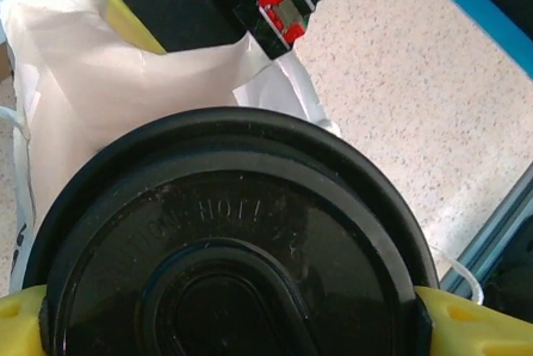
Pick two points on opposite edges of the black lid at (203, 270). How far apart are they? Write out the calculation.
True size ≈ 8.1 cm
Edge pixels: (28, 270), (432, 270)
Size in pixels = 432 − 28 = 404 px
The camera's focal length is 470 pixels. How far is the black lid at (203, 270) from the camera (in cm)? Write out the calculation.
Distance = focal length × true size / size in pixels = 470 × 8.1 / 404 = 9.4 cm
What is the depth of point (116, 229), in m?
0.085
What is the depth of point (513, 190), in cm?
52.9
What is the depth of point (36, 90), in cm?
19.6
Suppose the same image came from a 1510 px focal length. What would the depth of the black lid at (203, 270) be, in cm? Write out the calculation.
Distance = focal length × true size / size in pixels = 1510 × 8.1 / 404 = 30.3 cm
